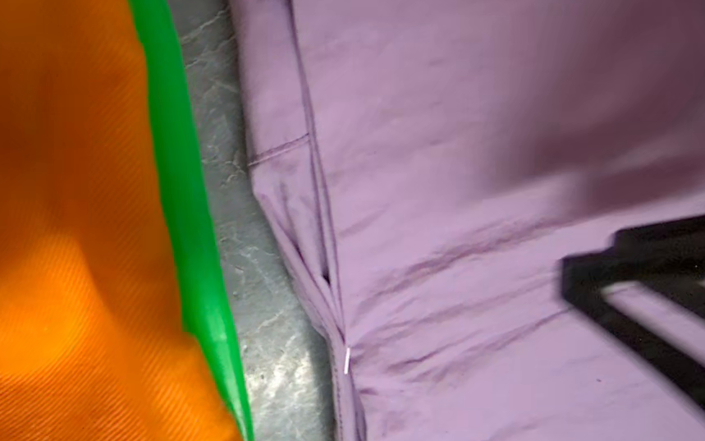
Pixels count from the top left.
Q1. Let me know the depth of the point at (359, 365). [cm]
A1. Estimated at 25.8 centimetres.

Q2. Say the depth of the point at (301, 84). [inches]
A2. That's 8.8 inches.

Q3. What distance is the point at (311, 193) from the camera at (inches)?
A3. It's 9.3 inches away.

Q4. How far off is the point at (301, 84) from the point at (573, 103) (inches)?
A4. It's about 4.7 inches.

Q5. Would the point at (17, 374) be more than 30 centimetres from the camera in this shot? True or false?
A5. false

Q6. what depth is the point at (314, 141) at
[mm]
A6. Approximately 230 millimetres.

